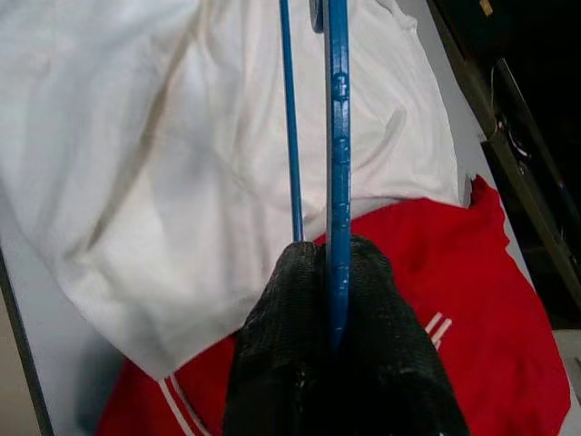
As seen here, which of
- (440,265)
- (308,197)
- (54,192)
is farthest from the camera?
(440,265)

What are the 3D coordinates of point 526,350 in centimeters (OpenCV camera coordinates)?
(25.3, 14.8, 40.2)

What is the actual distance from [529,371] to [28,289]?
0.452 meters

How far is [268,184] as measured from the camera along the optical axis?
0.725ft

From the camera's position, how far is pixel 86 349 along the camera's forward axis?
0.478ft

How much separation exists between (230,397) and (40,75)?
0.154 meters

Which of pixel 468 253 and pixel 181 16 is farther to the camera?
pixel 468 253

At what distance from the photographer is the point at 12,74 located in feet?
0.460

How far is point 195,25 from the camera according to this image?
21.8 centimetres

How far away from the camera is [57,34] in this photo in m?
0.156

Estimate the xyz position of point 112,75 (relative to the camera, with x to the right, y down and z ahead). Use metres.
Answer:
(-0.086, -0.065, 0.169)

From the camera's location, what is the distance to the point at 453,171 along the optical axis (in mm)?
497

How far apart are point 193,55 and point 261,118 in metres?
0.055

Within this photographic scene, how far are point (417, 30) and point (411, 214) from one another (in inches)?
16.49

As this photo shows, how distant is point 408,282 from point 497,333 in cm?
17.4

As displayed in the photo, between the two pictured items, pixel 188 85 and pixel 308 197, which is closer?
pixel 188 85

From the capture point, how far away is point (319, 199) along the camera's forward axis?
25.7cm

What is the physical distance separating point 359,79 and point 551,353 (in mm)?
417

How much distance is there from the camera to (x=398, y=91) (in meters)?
0.429

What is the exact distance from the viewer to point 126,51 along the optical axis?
0.178 m

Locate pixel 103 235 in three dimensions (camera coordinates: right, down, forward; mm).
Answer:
(-78, 8, 147)

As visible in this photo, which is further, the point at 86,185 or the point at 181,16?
the point at 181,16

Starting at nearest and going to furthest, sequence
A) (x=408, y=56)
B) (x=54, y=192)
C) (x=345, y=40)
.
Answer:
(x=345, y=40) → (x=54, y=192) → (x=408, y=56)
